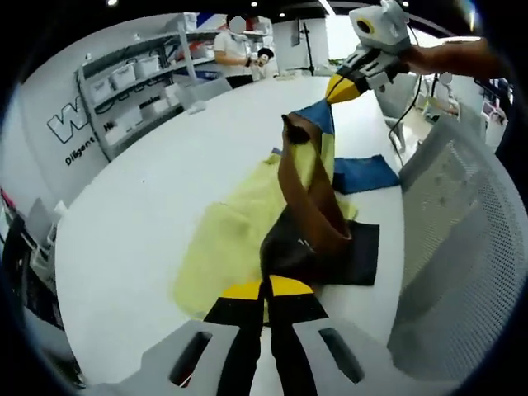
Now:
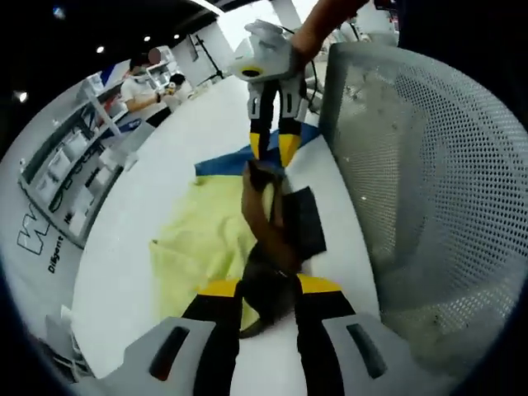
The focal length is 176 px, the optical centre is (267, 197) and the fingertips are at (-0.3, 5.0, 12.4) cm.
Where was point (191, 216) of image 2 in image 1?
[260, 192]
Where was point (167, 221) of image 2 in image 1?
[230, 189]
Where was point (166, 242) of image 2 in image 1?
[233, 208]
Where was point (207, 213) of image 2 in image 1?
[274, 193]
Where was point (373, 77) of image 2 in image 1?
[462, 167]
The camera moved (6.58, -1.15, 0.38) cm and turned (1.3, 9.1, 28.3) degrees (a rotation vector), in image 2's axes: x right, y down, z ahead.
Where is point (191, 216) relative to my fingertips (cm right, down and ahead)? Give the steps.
In image 1: (260, 192)
Lens distortion: too large to triangulate
Depth ~ 25.0 cm
Right of the camera ~ -11.5 cm
Down from the camera ~ 2.9 cm
From the fingertips = (right, down, depth) - fingertips = (-11.5, 2.9, 25.0) - (-0.3, 5.0, 12.4) = (-11.2, -2.1, 12.6) cm
Between the fingers? no
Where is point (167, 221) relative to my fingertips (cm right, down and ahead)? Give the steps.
In image 1: (230, 189)
Lens distortion: too large to triangulate
Depth ~ 30.4 cm
Right of the camera ~ -19.6 cm
Down from the camera ~ 4.7 cm
From the fingertips = (right, down, depth) - fingertips = (-19.6, 4.7, 30.4) - (-0.3, 5.0, 12.4) = (-19.3, -0.3, 18.0) cm
Between the fingers? no
